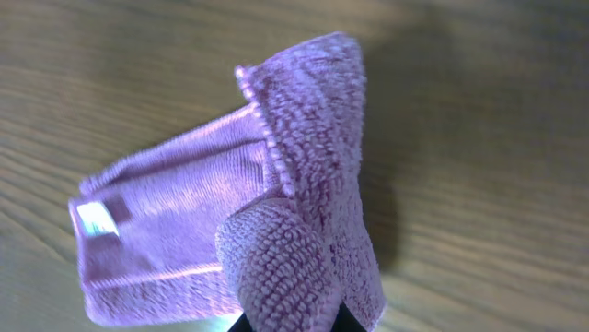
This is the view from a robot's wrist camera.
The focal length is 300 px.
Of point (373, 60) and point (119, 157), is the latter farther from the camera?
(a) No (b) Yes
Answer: (b)
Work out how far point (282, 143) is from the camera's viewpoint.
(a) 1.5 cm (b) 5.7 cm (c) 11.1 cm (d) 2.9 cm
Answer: (c)
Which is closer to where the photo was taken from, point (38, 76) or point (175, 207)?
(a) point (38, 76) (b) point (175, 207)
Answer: (b)
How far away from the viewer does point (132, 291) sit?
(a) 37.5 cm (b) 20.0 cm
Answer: (b)
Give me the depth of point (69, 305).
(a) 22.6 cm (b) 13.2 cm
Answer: (a)
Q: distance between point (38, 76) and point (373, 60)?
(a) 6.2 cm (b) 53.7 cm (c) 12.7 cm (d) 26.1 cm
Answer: (d)
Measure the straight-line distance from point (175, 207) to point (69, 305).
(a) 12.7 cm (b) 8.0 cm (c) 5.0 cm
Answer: (a)
